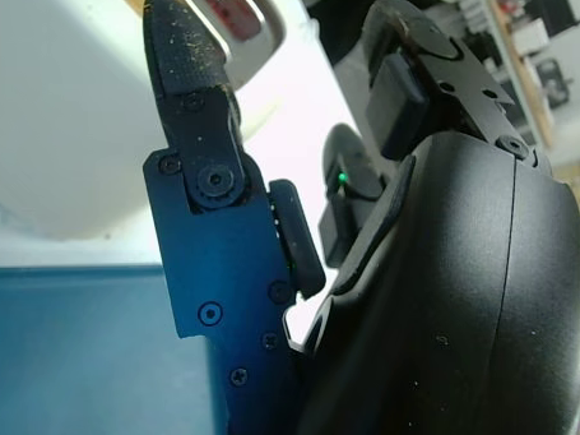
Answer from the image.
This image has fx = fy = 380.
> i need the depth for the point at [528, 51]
302.9 cm
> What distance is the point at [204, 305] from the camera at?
7.3 cm
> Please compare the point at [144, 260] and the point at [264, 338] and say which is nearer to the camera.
the point at [264, 338]
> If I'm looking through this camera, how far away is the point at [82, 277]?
24.8 cm
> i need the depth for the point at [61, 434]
21.6 cm
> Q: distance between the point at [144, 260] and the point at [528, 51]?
370.4 cm
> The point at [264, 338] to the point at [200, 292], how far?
1.5 cm
